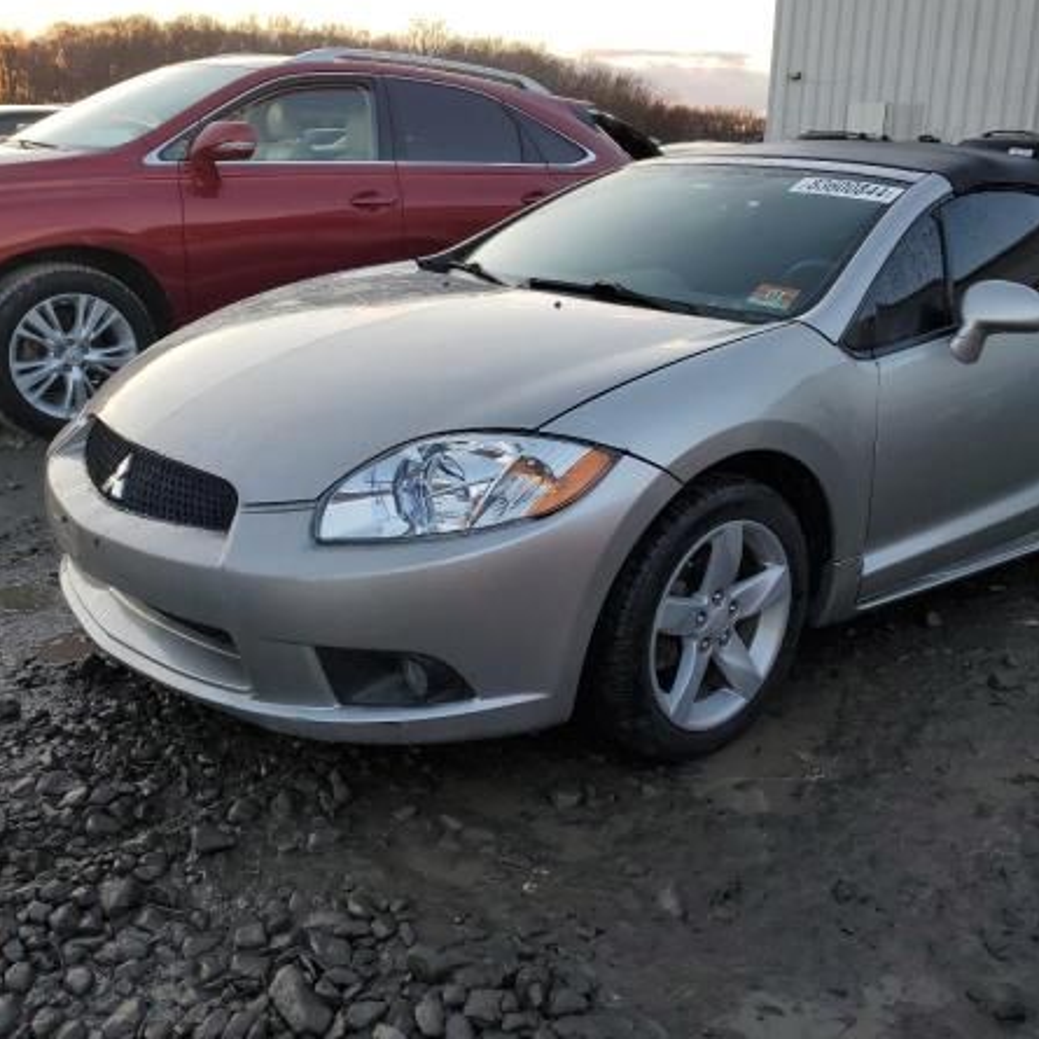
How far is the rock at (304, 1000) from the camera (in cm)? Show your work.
Edge pixels: (277, 969), (325, 1033)
Real size ≈ 13.7 cm
Size in pixels = √((325 - 277)² + (1033 - 969)²) = 80 px
Focal length ≈ 1260 px
Distance from the camera = focal length × real size / size in pixels = 1260 × 13.7 / 80 = 215.8 cm
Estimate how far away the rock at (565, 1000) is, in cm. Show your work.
Edge pixels: (545, 1005), (589, 1000)
Real size ≈ 7.8 cm
Size in pixels = √((589 - 545)² + (1005 - 1000)²) = 44 px
Distance from the camera = focal length × real size / size in pixels = 1260 × 7.8 / 44 = 223.4 cm
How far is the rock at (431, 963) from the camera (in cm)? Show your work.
Edge pixels: (405, 966), (452, 966)
Real size ≈ 8.5 cm
Size in pixels = 452 - 405 = 47 px
Distance from the camera = focal length × real size / size in pixels = 1260 × 8.5 / 47 = 227.9 cm
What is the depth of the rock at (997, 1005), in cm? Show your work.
Edge pixels: (967, 997), (1024, 997)
Real size ≈ 10.3 cm
Size in pixels = 1024 - 967 = 57 px
Distance from the camera = focal length × real size / size in pixels = 1260 × 10.3 / 57 = 227.7 cm
